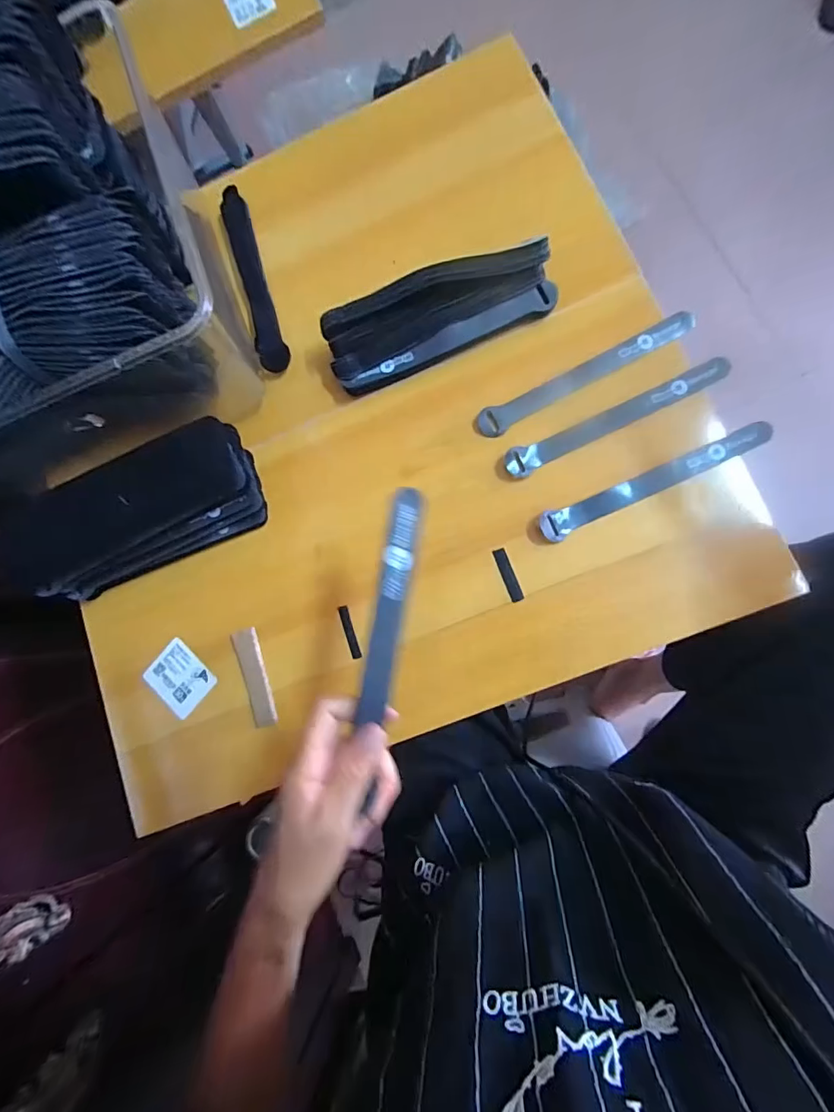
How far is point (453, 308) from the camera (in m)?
0.38
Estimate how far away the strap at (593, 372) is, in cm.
39.9
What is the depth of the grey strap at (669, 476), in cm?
37.6
